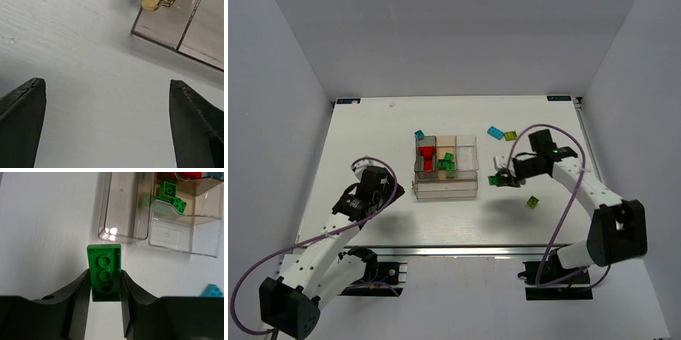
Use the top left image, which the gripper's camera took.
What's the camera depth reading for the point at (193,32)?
About 29.0 centimeters.
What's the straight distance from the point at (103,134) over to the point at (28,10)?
About 12.1 centimeters.
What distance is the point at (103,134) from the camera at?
About 28.5 centimeters.
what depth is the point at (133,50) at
About 27.2 centimeters.
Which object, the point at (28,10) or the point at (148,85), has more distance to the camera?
The point at (148,85).
